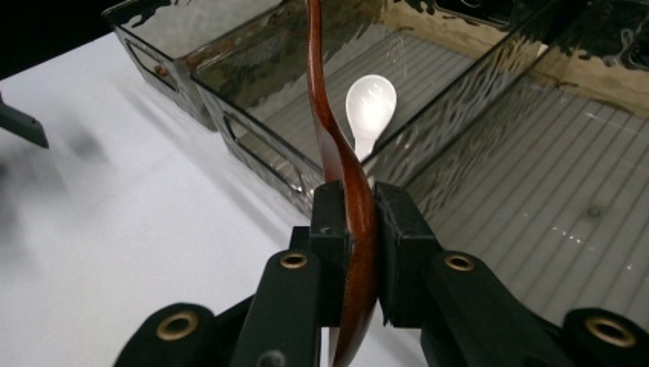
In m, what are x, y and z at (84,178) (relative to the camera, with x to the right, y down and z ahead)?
(-0.216, -0.005, 0.298)

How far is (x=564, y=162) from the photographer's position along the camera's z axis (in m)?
0.243

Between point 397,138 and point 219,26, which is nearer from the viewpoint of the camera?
point 397,138

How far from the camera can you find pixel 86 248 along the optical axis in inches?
9.85

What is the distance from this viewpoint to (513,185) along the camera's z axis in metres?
0.235

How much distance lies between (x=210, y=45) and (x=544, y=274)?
0.921 feet

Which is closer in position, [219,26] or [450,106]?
[450,106]

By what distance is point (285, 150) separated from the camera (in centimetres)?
18.5

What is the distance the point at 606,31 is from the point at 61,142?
1.621 ft

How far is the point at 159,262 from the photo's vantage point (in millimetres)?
235

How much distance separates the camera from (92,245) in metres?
0.252

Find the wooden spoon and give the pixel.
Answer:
(337, 146)

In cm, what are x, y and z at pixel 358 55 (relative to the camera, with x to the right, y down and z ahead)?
(3.8, -13.9, 36.1)

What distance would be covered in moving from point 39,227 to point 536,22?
1.383 ft

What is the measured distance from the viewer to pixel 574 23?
0.721 ft

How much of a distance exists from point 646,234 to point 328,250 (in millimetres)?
238

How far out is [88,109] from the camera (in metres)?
0.363
